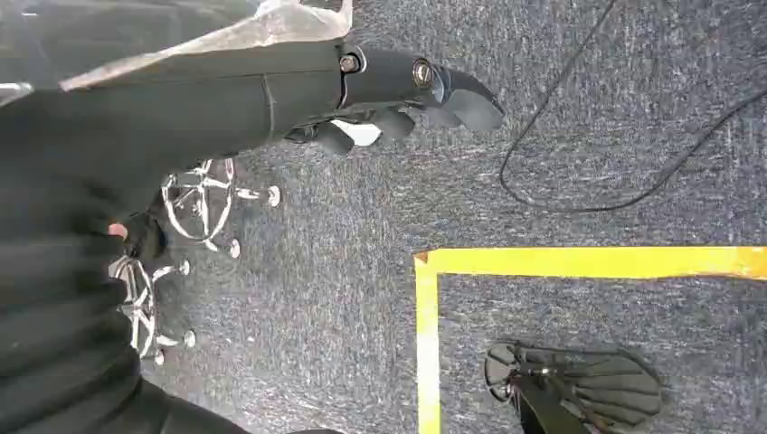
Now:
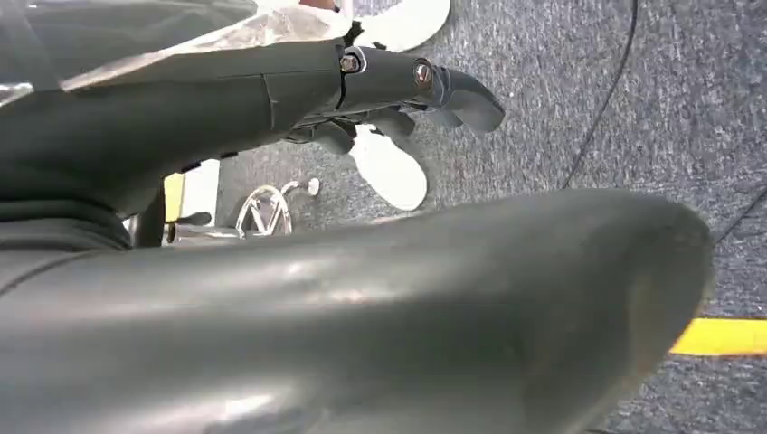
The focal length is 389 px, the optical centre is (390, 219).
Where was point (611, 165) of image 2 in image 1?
[575, 103]
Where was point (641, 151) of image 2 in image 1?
[604, 90]
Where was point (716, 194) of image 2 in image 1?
[668, 134]
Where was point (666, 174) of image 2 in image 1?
[625, 113]
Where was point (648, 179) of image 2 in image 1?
[609, 118]
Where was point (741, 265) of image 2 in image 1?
[682, 199]
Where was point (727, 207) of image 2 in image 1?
[677, 146]
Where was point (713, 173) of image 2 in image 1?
[667, 113]
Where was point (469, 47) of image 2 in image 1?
out of view
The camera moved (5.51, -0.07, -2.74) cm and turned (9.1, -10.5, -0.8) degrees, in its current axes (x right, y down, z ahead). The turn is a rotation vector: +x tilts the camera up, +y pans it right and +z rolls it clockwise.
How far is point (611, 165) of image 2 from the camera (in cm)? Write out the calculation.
In image 1: (575, 103)
Lens distortion: small
Corrected for the turn = (575, 103) rotated by (-9.1, 10.5, 0.8) degrees = (664, 162)
Shift in x = 664 − 611 = 53 px
Pixels from centre = 664 − 390 = 274 px
Depth = (focal length × move right − pixels from centre × move ahead) ÷ shift = (389 × 5.51 − 274 × (-2.74)) ÷ 53 = (2143.39 − (-750.76)) ÷ 53 = 2894.15 ÷ 53 = 54.6 cm
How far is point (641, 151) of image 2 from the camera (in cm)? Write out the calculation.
In image 1: (604, 90)
Lens distortion: small
Corrected for the turn = (604, 90) rotated by (-9.1, 10.5, 0.8) degrees = (698, 148)
Shift in x = 698 − 641 = 57 px
Pixels from centre = 698 − 390 = 308 px
Depth = (focal length × move right − pixels from centre × move ahead) ÷ shift = (389 × 5.51 − 308 × (-2.74)) ÷ 57 = (2143.39 − (-843.92)) ÷ 57 = 2987.31 ÷ 57 = 52.4 cm
